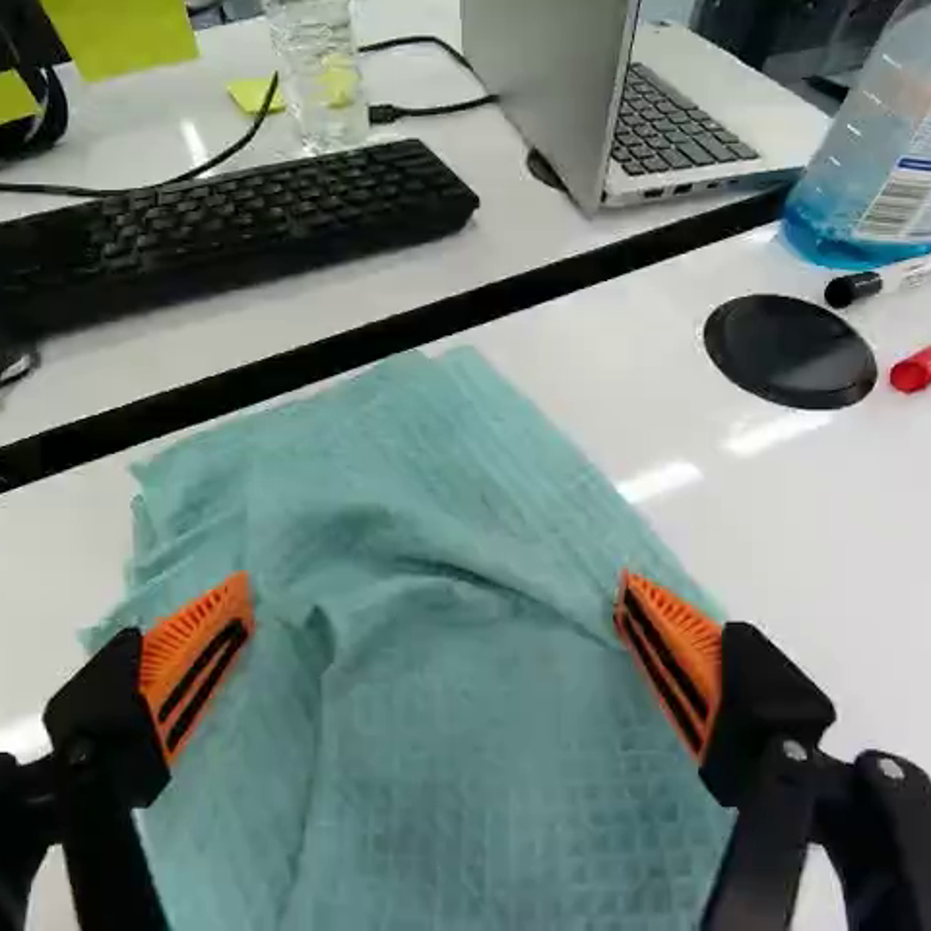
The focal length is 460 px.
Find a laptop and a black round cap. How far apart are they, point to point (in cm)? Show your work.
Laptop: at (641, 115), depth: about 36.1 cm
Black round cap: at (788, 350), depth: about 25.8 cm
Offset across the image: about 21.8 cm
Depth offset = 36.1 - 25.8 = 10.3 cm
Distance = sqrt(offset across the image^2 + depth offset^2) = sqrt(21.8^2 + 10.3^2) = 24.1 cm
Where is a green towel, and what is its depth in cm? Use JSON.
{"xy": [435, 745], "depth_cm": 15.6}
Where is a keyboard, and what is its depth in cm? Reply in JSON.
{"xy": [111, 256], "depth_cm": 27.6}
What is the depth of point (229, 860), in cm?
14.3
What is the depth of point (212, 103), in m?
0.449
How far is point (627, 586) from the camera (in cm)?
17.0
